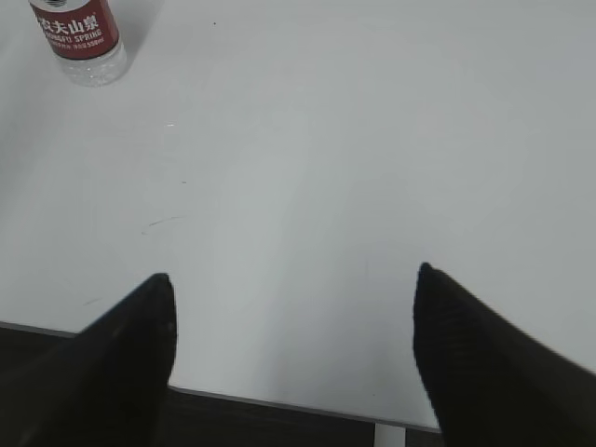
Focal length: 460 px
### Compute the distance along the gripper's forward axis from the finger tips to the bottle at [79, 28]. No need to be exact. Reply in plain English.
The forward offset of the bottle at [79, 28] from the gripper's fingertips along the gripper's pointing direction is 33 centimeters.

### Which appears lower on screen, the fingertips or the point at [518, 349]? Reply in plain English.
The point at [518, 349] is lower in the shot.

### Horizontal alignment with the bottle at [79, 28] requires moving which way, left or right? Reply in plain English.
For alignment with the bottle at [79, 28], the direction of travel is left.

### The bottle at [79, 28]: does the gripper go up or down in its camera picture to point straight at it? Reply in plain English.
As shown by the wrist cam, the gripper reaches the bottle at [79, 28] in aim by moving up.

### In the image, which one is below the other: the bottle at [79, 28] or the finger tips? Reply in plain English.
In the image, the finger tips are below the bottle at [79, 28].

